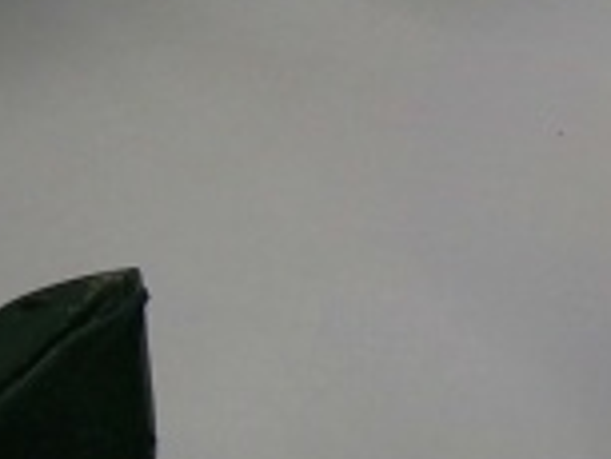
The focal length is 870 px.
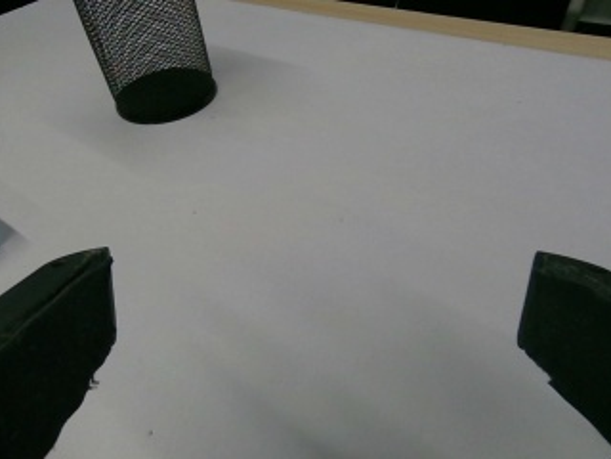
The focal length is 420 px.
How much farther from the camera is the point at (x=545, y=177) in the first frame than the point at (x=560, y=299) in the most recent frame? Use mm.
149 mm
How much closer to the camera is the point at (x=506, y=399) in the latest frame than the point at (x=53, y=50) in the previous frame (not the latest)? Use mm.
180 mm
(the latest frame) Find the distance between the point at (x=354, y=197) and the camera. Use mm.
233 mm
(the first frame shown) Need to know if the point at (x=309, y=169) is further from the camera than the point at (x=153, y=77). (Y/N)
N
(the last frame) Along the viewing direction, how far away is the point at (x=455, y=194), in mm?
228 mm
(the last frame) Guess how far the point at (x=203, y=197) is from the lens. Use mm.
245 mm
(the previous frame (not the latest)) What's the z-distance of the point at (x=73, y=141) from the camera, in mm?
288 mm
